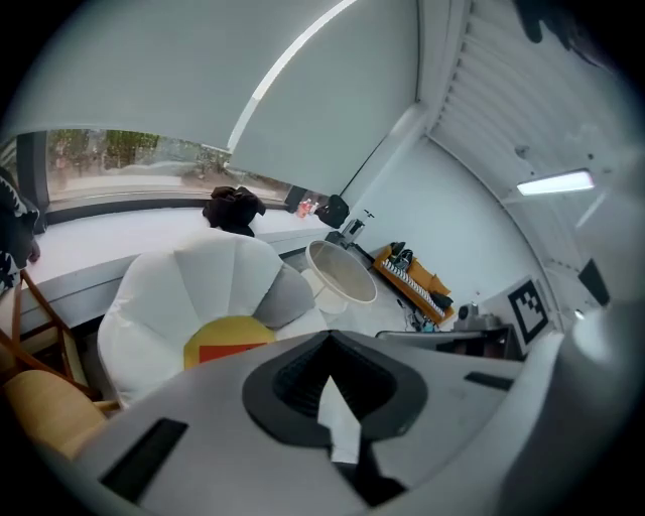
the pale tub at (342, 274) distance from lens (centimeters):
130
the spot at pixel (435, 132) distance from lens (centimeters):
195
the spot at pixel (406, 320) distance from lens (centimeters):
196
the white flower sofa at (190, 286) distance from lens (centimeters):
44
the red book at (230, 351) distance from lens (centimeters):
42
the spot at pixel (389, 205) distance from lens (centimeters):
264
